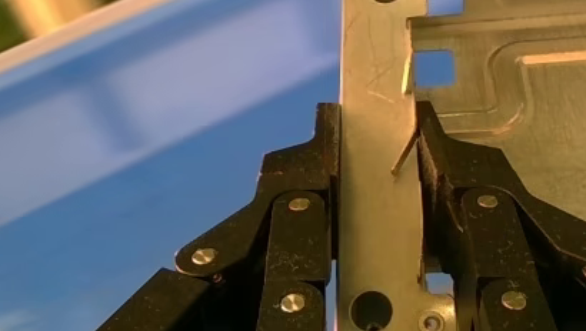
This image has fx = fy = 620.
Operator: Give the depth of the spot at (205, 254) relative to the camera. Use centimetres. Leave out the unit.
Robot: 11.1
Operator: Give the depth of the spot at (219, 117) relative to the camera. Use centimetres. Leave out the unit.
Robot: 34.8
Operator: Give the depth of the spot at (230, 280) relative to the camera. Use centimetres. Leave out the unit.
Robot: 11.0
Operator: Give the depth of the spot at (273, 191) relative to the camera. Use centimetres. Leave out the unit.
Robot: 12.8
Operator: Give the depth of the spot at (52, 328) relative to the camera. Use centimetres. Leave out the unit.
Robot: 28.9
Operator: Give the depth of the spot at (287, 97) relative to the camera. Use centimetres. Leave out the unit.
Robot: 34.8
